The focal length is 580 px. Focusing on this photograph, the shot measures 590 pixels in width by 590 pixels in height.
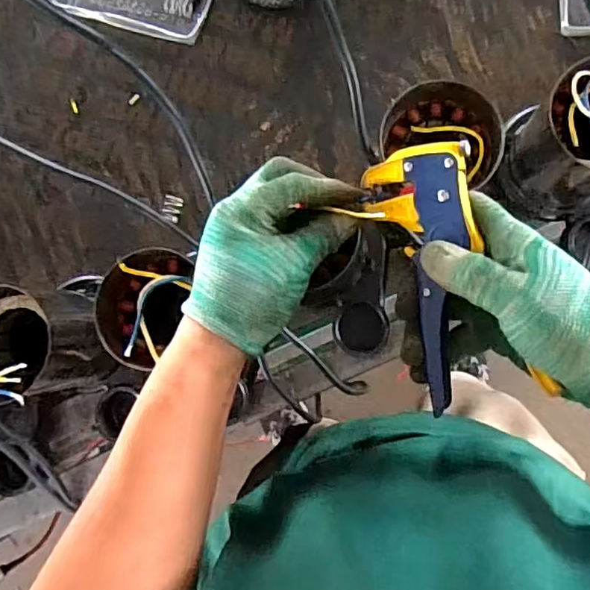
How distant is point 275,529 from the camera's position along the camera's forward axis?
14.70 inches

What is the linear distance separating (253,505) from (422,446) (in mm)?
124

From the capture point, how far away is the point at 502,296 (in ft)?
1.023

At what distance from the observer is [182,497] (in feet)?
1.165

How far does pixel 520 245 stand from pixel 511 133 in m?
0.259

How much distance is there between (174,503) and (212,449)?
0.123ft

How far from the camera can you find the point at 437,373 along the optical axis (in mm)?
372

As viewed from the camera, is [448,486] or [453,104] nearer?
[448,486]

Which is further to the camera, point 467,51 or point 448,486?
point 467,51

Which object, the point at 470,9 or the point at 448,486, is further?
the point at 470,9

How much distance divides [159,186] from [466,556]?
1.570 ft

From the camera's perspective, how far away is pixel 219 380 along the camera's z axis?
371 millimetres

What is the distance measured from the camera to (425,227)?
0.356 meters

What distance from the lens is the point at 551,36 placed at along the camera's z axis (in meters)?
0.565

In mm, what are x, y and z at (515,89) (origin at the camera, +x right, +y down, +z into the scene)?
(230, -216, 575)

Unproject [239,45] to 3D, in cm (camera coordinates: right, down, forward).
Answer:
(-6.1, -27.8, 61.9)

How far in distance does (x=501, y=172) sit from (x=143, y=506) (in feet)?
1.388

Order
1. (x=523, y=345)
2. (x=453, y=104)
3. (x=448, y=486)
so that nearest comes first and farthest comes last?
(x=523, y=345) → (x=448, y=486) → (x=453, y=104)

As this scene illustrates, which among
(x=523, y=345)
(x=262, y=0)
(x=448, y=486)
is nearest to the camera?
(x=523, y=345)

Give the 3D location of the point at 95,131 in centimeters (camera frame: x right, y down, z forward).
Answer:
(-22.3, -18.6, 64.5)

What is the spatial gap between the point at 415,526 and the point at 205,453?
13.1cm

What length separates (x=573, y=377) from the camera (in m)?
0.309

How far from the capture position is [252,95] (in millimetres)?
617
